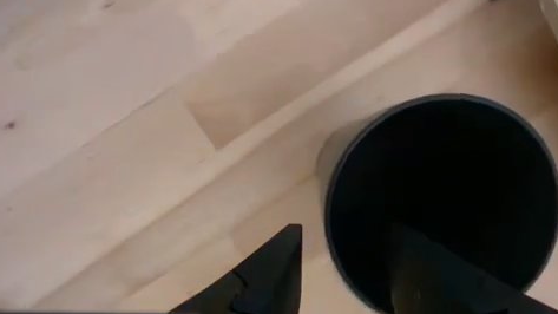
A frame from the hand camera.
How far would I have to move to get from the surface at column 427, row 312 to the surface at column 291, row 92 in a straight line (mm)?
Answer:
~180 millimetres
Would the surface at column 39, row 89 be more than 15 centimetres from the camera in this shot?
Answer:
yes
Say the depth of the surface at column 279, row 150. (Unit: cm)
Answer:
~24.2 centimetres
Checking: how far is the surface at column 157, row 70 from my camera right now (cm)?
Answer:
~23.7 centimetres
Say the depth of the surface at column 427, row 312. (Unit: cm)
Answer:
~7.4 centimetres
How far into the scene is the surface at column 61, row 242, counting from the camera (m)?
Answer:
~0.247 metres
